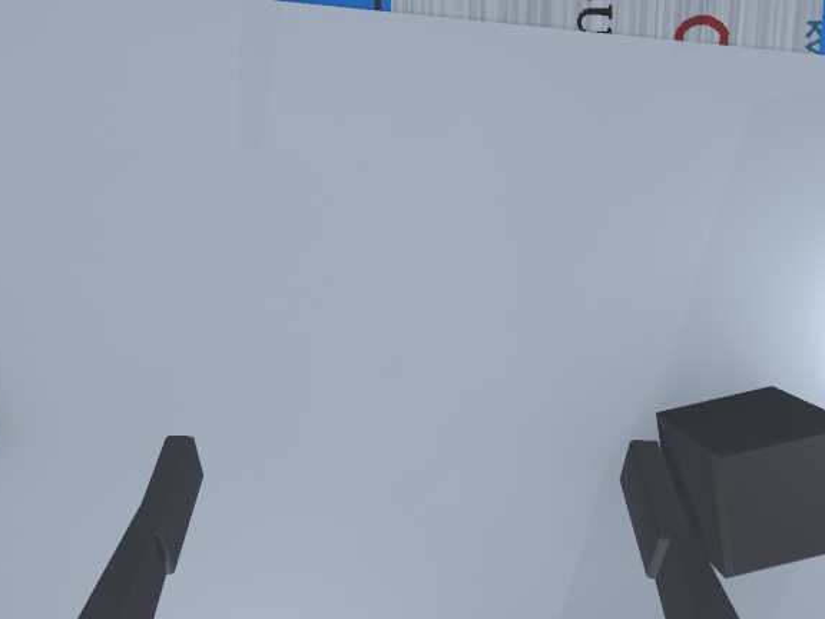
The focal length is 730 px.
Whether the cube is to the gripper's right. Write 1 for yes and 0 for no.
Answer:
1
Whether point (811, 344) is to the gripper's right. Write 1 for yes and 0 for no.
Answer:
1
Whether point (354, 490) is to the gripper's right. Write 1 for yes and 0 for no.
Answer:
0
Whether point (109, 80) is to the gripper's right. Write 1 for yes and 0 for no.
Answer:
0
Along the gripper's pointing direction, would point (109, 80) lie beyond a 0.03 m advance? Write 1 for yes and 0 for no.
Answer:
1
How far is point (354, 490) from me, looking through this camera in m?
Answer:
The camera sees point (354, 490) at a depth of 0.189 m.
